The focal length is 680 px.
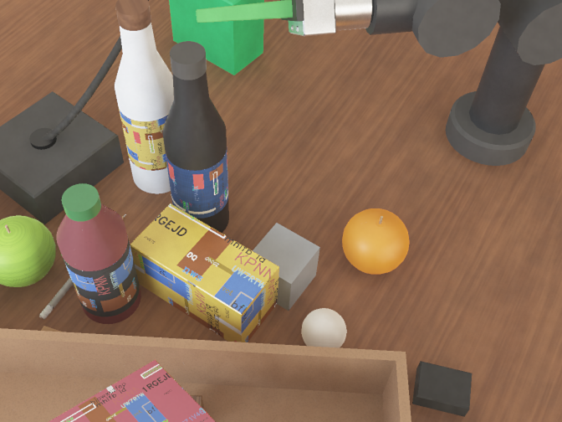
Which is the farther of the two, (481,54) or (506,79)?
(481,54)

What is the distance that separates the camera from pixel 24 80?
0.873 meters

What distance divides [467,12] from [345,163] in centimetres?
25.2

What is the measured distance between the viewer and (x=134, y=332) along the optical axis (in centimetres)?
66.0

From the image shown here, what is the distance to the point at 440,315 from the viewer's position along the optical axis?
0.687 metres

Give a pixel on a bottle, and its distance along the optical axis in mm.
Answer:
[98, 256], 576 mm

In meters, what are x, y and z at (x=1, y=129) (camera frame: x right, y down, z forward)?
(-0.314, -0.091, 0.751)

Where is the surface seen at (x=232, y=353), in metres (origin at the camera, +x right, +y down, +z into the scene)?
(-0.041, 0.121, 0.575)

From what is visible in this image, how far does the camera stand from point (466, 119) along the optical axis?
31.88 inches

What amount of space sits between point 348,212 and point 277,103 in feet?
0.624

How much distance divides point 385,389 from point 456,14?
340 mm

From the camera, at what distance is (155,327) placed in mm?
665

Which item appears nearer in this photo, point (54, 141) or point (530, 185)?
point (54, 141)

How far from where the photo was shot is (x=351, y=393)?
629 millimetres

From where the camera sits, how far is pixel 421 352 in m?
0.661

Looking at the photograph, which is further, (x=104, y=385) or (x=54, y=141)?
(x=54, y=141)

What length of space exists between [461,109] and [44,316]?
20.74 inches

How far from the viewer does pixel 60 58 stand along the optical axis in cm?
90.2

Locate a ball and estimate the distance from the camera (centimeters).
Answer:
[324, 329], 62.6 centimeters
